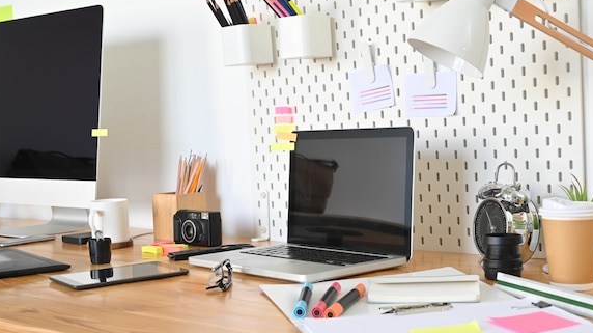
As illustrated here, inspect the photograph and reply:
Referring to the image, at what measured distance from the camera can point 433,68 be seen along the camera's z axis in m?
1.46

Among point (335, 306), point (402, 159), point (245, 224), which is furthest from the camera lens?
point (245, 224)

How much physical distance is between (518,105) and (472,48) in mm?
266

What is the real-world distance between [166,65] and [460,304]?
1.18 m

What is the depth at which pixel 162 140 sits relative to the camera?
203 cm

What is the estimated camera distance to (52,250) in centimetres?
173

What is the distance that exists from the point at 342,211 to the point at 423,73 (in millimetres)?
297

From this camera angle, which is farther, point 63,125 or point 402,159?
point 63,125

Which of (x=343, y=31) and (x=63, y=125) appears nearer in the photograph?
(x=343, y=31)

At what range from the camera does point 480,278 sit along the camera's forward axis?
4.00ft

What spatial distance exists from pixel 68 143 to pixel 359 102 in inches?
30.6

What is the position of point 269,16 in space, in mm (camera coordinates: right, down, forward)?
(-60, -328, 1738)

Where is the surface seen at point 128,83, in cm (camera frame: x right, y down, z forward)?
(-44, -22, 210)

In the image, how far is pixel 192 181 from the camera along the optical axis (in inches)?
71.8

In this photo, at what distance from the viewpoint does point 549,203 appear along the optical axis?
1.13 m

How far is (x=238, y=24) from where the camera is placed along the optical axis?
169 cm

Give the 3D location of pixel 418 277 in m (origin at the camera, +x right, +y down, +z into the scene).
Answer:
(0.17, 0.15, 1.09)

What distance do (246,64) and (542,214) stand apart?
79 cm

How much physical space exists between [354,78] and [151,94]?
0.66 metres

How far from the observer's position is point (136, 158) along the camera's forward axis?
6.85 ft

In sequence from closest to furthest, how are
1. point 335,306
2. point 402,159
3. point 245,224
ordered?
point 335,306 → point 402,159 → point 245,224

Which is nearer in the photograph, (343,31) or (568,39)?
(568,39)

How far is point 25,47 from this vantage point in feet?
6.76
